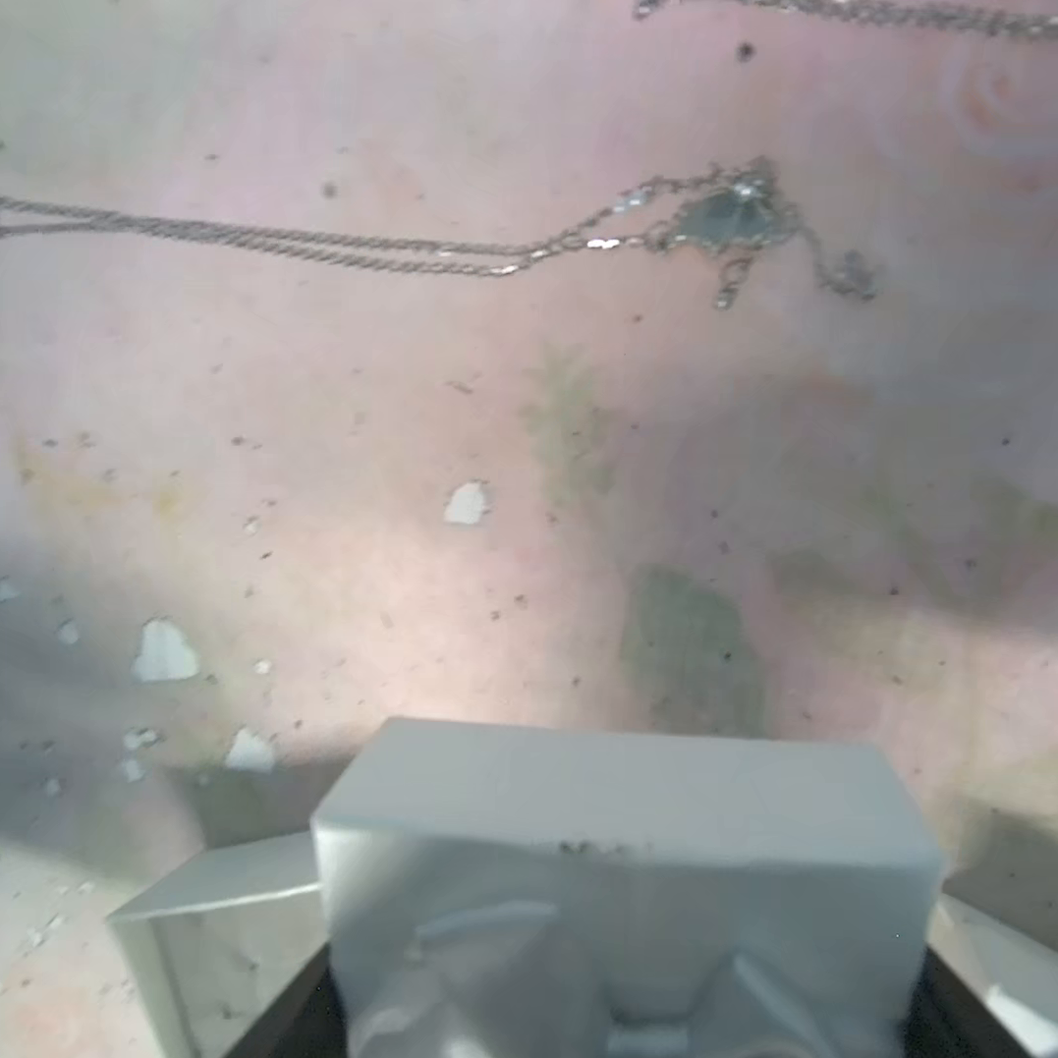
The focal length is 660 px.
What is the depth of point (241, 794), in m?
0.192
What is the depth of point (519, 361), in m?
0.156
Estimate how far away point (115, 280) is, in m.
0.172
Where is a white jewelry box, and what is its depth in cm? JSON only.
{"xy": [631, 865], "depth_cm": 7.0}
